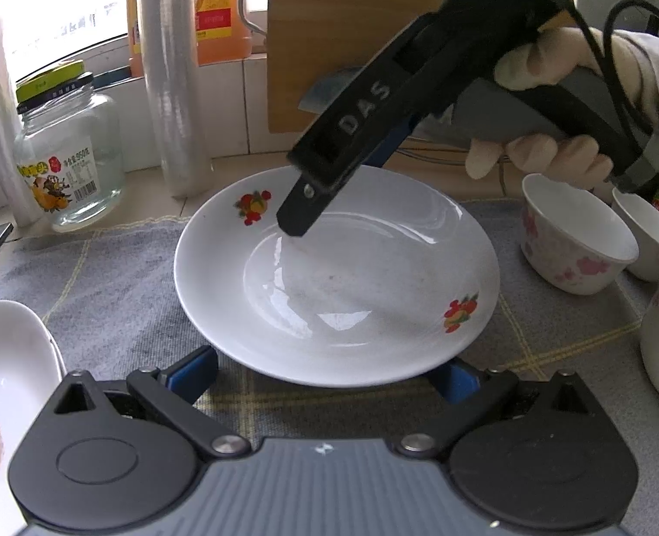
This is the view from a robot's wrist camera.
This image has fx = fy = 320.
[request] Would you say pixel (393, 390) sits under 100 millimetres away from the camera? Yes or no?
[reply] no
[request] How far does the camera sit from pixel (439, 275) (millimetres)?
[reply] 167 millimetres
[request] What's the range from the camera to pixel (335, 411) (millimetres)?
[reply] 127 millimetres
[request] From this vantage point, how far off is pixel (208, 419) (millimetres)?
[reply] 68 millimetres
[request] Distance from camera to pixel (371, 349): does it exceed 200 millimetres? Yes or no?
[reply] no
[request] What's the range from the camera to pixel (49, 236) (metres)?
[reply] 0.210 metres
